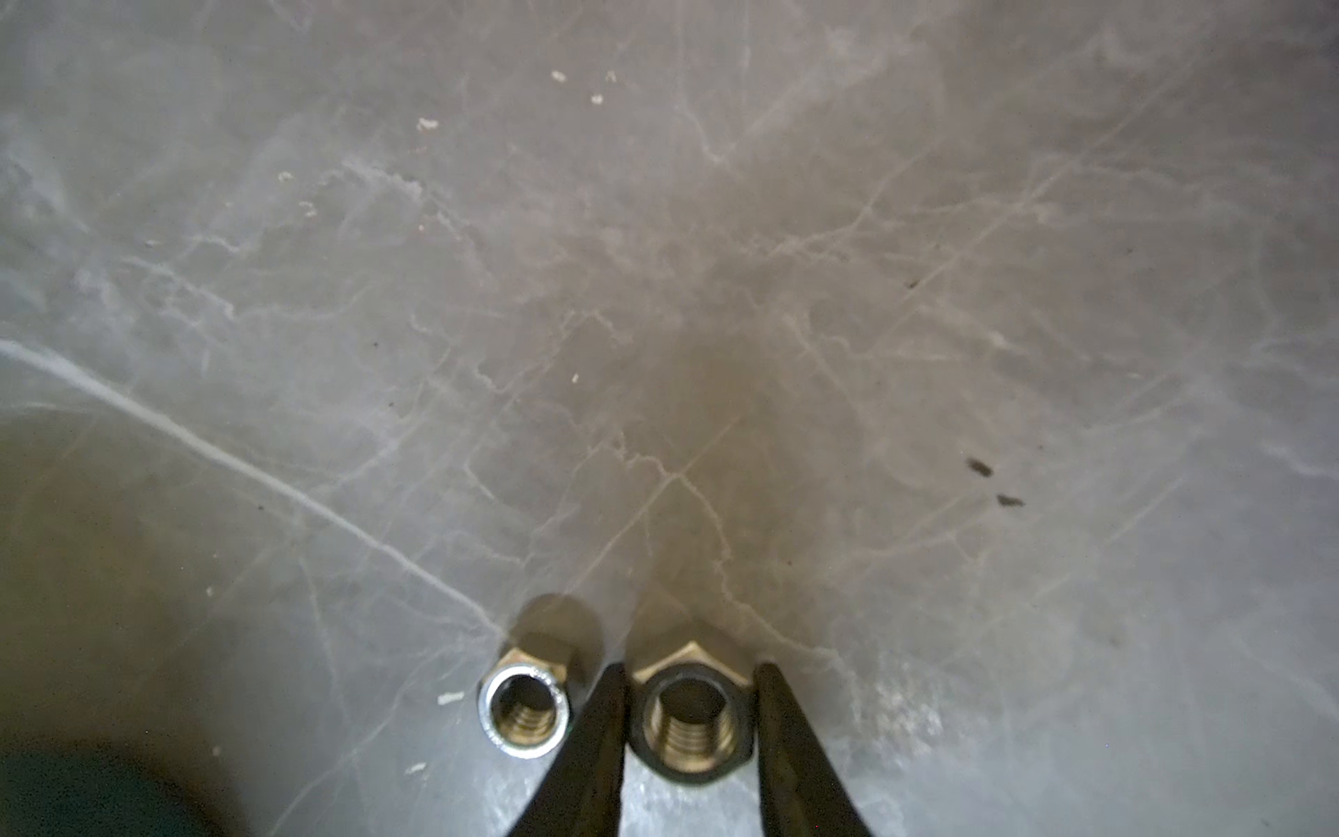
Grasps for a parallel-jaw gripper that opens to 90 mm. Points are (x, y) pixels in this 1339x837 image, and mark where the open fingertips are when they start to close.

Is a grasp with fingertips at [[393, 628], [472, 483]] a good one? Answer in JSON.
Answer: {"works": false, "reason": "misses"}

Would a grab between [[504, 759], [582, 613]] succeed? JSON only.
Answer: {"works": true}

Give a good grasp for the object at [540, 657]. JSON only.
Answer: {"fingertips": [[456, 627], [613, 745]]}

